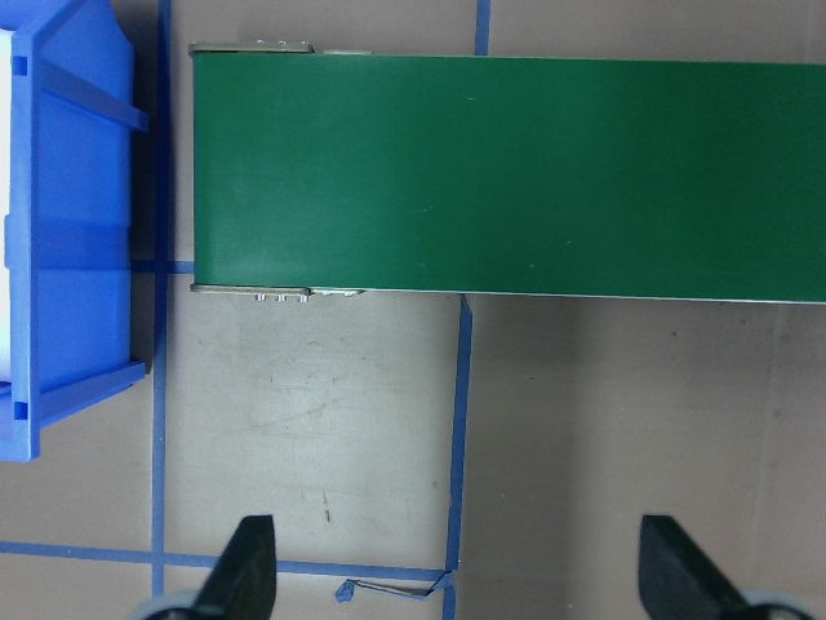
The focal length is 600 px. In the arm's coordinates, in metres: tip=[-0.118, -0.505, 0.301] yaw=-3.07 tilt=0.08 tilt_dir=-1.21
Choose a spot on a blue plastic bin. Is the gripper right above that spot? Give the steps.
Blue plastic bin: at (75, 116)
Spot straight below the gripper: (444, 370)
Error right in the picture ≈ -0.228 m
Error up in the picture ≈ 0.176 m
Picture right, in the arm's axes = (cos(yaw), sin(yaw)) = (cos(-3.07), sin(-3.07)) = (-0.997, -0.072)
Picture up, in the arm's axes = (-sin(yaw), cos(yaw)) = (0.072, -0.997)
Move = error right × picture right + error up × picture up = -0.228 × (-0.997, -0.072) + 0.176 × (0.072, -0.997) = (0.240, -0.159) m
Target = tip + move = (-0.118, -0.505) + (0.240, -0.159) = (0.122, -0.664) m
Distance to move = √(0.240² + (-0.159)²) = 0.288 m
Lined up (within 0.02 m)? 0.288 ≥ 0.02, so no
